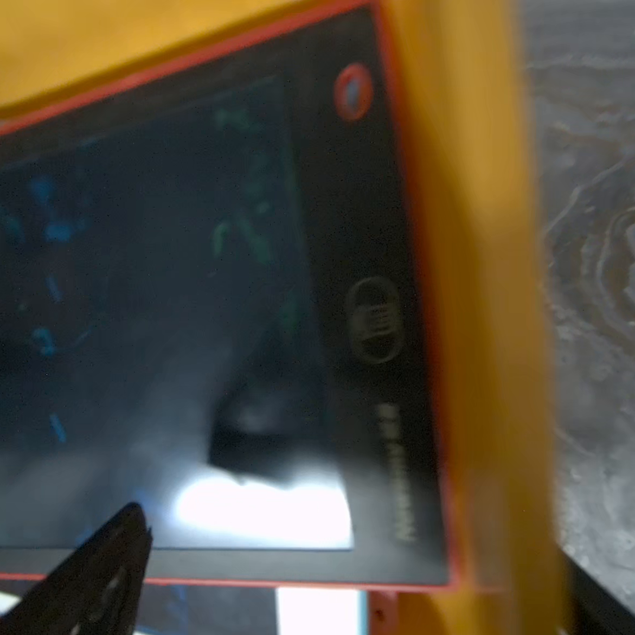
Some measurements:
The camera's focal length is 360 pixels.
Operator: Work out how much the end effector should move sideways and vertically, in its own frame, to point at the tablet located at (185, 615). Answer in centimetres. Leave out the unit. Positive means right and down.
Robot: [-5.0, 6.2]
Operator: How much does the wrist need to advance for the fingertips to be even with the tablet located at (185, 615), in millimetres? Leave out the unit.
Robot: 11
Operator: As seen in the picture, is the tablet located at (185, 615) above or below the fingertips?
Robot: below
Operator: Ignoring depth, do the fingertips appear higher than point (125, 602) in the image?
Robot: yes
